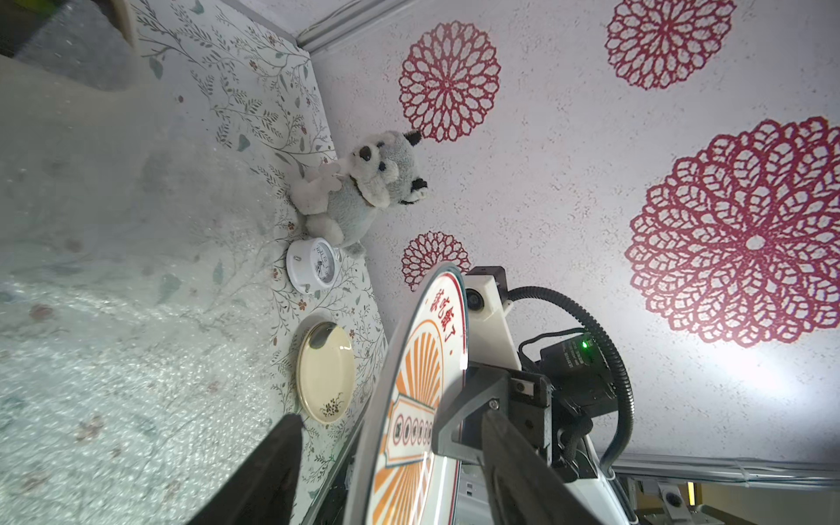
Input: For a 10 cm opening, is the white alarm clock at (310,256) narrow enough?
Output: yes
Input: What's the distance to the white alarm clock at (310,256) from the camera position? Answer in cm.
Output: 46.2 cm
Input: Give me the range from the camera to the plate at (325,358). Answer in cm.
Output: 51.5 cm
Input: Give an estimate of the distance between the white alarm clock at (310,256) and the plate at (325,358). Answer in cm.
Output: 17.5 cm
